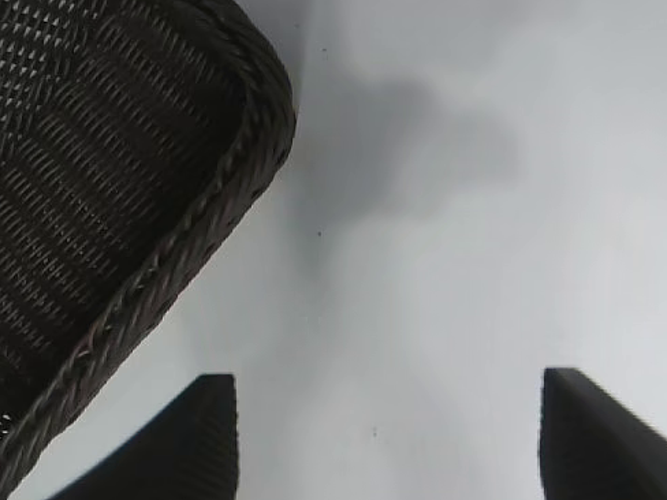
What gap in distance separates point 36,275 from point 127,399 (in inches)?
3.10

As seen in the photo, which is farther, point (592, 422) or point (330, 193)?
point (330, 193)

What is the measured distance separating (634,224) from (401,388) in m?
0.121

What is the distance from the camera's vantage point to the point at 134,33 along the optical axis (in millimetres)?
335

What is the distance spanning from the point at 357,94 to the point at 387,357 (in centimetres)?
12.0

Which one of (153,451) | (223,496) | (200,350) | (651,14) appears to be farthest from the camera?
(200,350)

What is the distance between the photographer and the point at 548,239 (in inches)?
11.48

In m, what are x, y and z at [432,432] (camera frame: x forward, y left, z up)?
(0.306, -0.043, -0.080)

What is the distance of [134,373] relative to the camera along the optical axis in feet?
1.148

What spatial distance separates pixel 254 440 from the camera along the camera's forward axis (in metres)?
0.330

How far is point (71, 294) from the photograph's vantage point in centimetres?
36.3

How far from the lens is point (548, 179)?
29.2 cm

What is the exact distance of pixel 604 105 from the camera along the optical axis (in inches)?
11.24

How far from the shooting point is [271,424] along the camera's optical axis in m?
0.328

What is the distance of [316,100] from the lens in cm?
32.5

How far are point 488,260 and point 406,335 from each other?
4.9 centimetres

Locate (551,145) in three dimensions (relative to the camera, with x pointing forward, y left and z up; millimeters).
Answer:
(292, -92, 44)

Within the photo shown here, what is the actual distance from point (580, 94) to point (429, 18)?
7.4 centimetres

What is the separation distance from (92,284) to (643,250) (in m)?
0.259

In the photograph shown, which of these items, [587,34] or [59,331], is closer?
[587,34]

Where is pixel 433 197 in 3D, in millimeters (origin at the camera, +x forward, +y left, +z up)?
(307, -44, 23)

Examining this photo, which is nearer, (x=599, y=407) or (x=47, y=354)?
(x=599, y=407)

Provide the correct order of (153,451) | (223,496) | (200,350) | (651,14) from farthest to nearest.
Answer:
(200,350) > (651,14) > (223,496) > (153,451)
